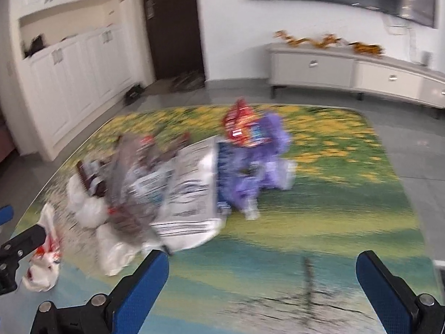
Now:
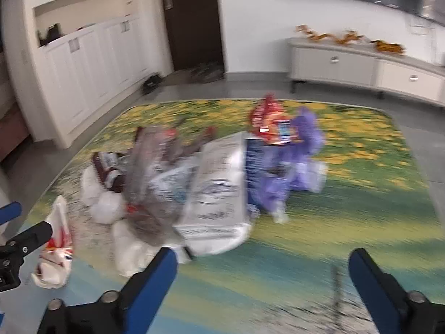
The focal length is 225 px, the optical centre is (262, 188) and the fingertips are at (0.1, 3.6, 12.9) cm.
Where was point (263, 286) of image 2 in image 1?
[237, 279]
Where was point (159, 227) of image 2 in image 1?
[138, 226]
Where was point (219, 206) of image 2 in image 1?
[192, 204]
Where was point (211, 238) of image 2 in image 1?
[185, 234]
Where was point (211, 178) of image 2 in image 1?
[185, 180]
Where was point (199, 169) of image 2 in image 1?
[175, 172]
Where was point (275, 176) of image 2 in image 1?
[246, 175]
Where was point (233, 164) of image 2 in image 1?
[205, 166]
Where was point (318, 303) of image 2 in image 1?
[290, 294]
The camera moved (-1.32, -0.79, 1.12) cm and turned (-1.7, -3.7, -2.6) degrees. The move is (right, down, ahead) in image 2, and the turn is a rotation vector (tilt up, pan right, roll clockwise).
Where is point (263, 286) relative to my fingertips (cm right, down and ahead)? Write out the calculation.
Same point in image 1: (237, 279)
Lens distortion: too large to triangulate
Depth ≈ 15.9 cm
Right of the camera ≈ 0.0 cm
Down from the camera ≈ 7.4 cm
From the fingertips = (right, down, depth) - fingertips = (0.0, 7.4, 15.9) - (0.1, 3.6, 12.9) = (-0.1, 3.8, 3.0) cm
Would the fingertips close on that exact spot? no
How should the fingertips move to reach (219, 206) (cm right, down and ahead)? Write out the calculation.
Same point in image 1: (192, 204)
Lens distortion: too large to triangulate
Depth ≈ 16.4 cm
Right of the camera = (x - centre x) × depth / focal length = (219 - 262) × 16.4 / 225 = -3.1 cm
Down from the camera = (y - centre y) × depth / focal length = (206 - 188) × 16.4 / 225 = 1.3 cm
From the fingertips = (right, down, depth) - fingertips = (-3.1, 1.3, 16.4) - (0.1, 3.6, 12.9) = (-3.2, -2.3, 3.5) cm
Would the fingertips close on that exact spot? no
